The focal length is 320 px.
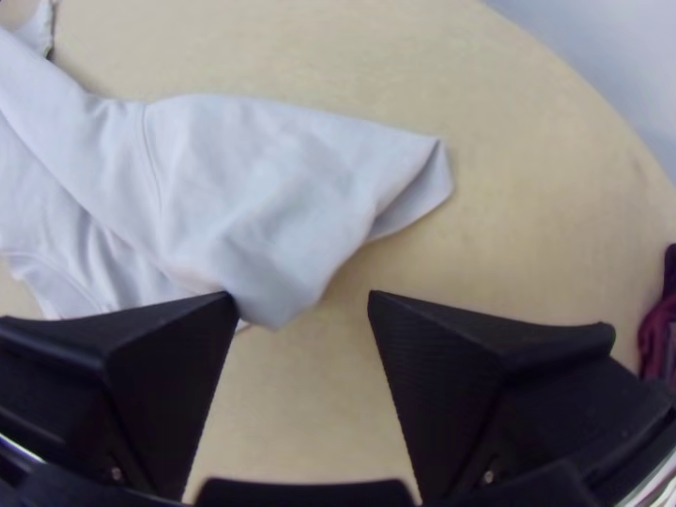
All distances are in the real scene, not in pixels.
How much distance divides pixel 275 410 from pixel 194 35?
246 mm

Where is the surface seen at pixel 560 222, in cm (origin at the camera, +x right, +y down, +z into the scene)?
(15.1, -1.6, 17.9)

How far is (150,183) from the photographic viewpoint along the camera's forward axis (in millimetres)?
134

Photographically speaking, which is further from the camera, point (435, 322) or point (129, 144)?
point (129, 144)

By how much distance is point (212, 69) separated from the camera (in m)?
0.17

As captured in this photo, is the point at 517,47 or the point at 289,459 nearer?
the point at 289,459

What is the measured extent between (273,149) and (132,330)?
4.35 inches

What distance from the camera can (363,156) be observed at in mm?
147

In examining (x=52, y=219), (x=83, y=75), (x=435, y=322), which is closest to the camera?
(x=435, y=322)

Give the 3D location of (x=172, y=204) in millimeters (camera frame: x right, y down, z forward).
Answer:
(-74, -21, 130)

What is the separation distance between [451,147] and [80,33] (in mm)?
321

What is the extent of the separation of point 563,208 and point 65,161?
0.32 m

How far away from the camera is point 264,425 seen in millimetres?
154

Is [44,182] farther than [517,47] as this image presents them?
No

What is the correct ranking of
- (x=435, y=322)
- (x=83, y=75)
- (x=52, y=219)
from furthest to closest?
(x=83, y=75) > (x=52, y=219) > (x=435, y=322)

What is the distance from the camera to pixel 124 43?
16.6 cm

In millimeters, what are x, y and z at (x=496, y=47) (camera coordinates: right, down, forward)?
(128, -152, 189)

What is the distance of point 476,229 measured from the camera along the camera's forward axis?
0.17 meters

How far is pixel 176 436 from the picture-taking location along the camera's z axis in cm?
6.2

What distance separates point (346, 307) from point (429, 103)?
130 millimetres

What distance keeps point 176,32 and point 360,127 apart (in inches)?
6.27

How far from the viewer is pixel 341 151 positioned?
146 mm

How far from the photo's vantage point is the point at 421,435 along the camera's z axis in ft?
0.24
